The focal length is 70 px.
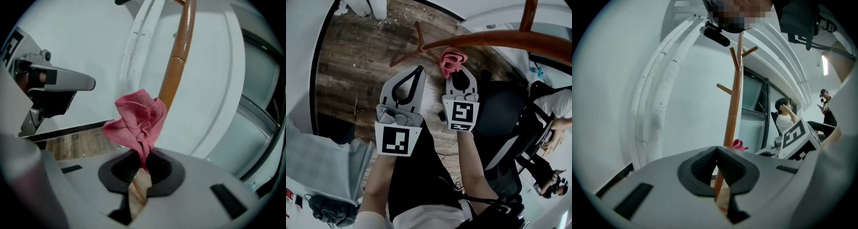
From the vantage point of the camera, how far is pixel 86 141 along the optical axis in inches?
21.15

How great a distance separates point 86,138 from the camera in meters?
0.552

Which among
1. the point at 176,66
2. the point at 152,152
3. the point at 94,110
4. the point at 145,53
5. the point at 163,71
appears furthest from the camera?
the point at 94,110

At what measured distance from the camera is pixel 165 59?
38.5cm

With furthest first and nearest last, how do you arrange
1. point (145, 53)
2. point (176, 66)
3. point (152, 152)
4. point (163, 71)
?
point (163, 71) > point (145, 53) > point (176, 66) > point (152, 152)

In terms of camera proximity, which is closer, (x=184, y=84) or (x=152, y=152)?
(x=152, y=152)

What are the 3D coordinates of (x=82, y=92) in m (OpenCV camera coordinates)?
(-0.490, -0.166, 0.420)

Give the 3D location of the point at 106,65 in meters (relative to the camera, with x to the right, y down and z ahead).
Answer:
(-0.295, -0.379, 0.427)

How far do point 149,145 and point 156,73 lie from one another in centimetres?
50.6

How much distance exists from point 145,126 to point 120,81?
1.691 ft

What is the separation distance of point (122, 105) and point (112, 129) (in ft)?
0.129

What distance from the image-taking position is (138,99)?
9.0 centimetres

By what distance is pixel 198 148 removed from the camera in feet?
1.184

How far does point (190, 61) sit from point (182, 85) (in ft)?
0.502

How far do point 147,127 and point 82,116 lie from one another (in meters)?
0.709

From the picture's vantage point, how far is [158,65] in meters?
0.429

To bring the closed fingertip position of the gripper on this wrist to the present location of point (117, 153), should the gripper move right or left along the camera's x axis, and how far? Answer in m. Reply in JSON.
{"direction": "left", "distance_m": 0.026}

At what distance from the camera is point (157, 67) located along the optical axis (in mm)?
433

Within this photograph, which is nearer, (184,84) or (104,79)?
(184,84)

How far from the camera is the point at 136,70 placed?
0.357m

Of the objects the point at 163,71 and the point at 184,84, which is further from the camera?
the point at 163,71

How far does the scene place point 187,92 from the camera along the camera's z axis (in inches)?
13.40

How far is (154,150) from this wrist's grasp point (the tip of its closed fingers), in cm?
3.3

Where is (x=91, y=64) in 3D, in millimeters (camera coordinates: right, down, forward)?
(-396, -368, 364)

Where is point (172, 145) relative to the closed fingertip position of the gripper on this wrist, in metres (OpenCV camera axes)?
(0.236, 0.199, 0.370)

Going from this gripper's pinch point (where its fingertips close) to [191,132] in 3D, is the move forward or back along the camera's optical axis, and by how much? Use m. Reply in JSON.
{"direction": "forward", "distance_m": 0.264}

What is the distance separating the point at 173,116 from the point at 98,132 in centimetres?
74.0
